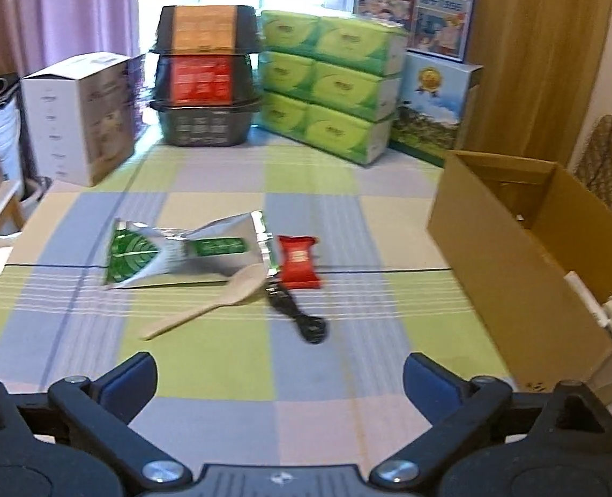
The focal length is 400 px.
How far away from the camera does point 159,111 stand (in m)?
0.63

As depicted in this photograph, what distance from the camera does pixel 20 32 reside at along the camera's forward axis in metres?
1.10

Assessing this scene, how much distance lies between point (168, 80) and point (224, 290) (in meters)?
0.40

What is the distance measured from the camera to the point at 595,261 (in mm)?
457

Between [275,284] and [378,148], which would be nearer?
[275,284]

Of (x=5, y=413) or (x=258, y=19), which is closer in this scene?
(x=5, y=413)

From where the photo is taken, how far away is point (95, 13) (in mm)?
1191

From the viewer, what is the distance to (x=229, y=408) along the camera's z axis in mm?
315

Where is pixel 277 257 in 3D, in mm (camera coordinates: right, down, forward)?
(-34, 11, 480)

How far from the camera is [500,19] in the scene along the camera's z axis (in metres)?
0.71

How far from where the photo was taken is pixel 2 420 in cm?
6.1

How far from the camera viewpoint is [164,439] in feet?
0.92

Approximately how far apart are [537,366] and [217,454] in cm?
30.0

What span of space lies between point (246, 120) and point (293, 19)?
0.20 metres

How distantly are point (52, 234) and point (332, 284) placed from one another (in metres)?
0.38

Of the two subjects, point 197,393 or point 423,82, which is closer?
point 197,393

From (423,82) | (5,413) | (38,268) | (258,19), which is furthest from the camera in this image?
(423,82)

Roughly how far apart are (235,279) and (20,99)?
1.46m

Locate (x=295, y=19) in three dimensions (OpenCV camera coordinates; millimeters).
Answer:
(-13, -401, 617)

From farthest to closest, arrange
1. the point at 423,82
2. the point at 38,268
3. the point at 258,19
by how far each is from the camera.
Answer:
the point at 423,82
the point at 258,19
the point at 38,268

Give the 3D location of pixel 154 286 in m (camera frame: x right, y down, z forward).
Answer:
(-0.167, 0.041, 0.419)

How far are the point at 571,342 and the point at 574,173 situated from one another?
2.755ft

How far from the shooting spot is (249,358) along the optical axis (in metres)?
0.36
